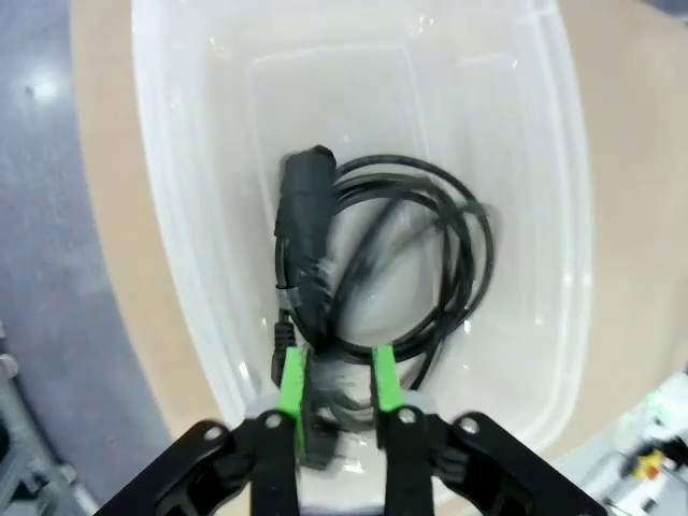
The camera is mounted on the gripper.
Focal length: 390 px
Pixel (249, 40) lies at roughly 21.5 centimeters from the camera.
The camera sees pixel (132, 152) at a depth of 22.4 centimeters.
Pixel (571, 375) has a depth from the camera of 22.4 centimeters.
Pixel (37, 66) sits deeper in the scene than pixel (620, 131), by 48.0 centimeters.
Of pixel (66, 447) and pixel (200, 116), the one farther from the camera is pixel (66, 447).
